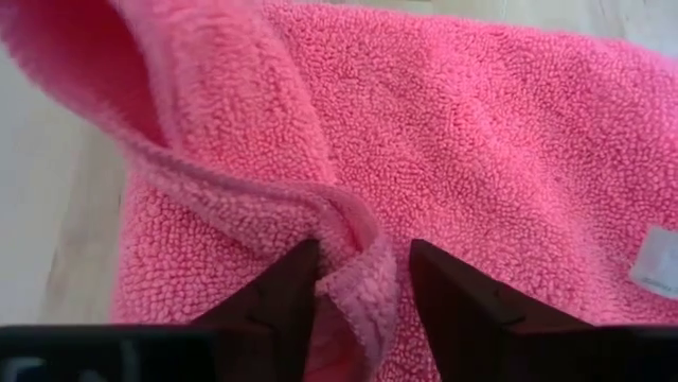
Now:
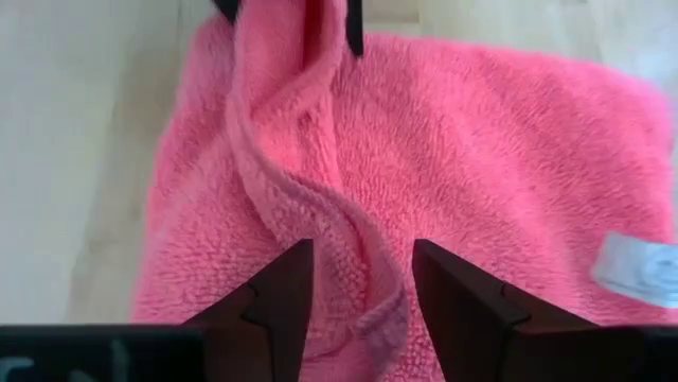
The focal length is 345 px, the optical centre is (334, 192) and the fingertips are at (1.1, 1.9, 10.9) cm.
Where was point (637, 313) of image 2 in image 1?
[676, 317]
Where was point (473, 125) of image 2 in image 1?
[492, 112]
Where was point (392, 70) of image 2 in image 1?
[403, 51]
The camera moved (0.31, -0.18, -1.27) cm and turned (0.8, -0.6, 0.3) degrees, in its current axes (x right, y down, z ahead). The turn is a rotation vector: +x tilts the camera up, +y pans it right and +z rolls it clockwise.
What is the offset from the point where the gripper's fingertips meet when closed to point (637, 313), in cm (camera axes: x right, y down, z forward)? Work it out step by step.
In image 1: (676, 317)
Lens distortion: small
With the camera's turn undone = (676, 317) rotated by (-0.8, 0.6, -0.3) degrees = (686, 322)
Parallax in x = 686 − 637 = 49 px
Pixels from centre = 686 − 334 = 352 px
Depth = (focal length × move right − pixels from centre × move ahead) ÷ parallax = (345 × 0.31 − 352 × (-1.27)) ÷ 49 = (106.95 − (-447.04)) ÷ 49 = 553.99 ÷ 49 = 11.3 cm
Right of the camera ≈ 10.1 cm
Down from the camera ≈ 4.0 cm
From the fingertips = (right, down, depth) − fingertips = (10.1, 4.0, 11.3) − (1.1, 1.9, 10.9) = (9.0, 2.1, 0.4) cm
Between the fingers? no
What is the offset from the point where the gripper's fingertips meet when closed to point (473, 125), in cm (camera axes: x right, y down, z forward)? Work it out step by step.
In image 1: (492, 112)
Lens distortion: small
With the camera's turn undone = (492, 112) rotated by (-0.8, 0.6, -0.3) degrees = (495, 116)
Parallax in x = 495 − 473 = 22 px
Pixels from centre = 495 − 334 = 161 px
Depth = (focal length × move right − pixels from centre × move ahead) ÷ parallax = (345 × 0.31 − 161 × (-1.27)) ÷ 22 = (106.95 − (-204.47)) ÷ 22 = 311.42 ÷ 22 = 14.2 cm
Right of the camera = (x − centre x) × depth ÷ focal length = (473 − 334) × 14.2 ÷ 345 = 5.7 cm
Down from the camera = (y − centre y) × depth ÷ focal length = (125 − 192) × 14.2 ÷ 345 = -2.8 cm
From the fingertips = (right, down, depth) − fingertips = (5.7, -2.8, 14.2) − (1.1, 1.9, 10.9) = (4.6, -4.7, 3.3) cm
Between the fingers? no
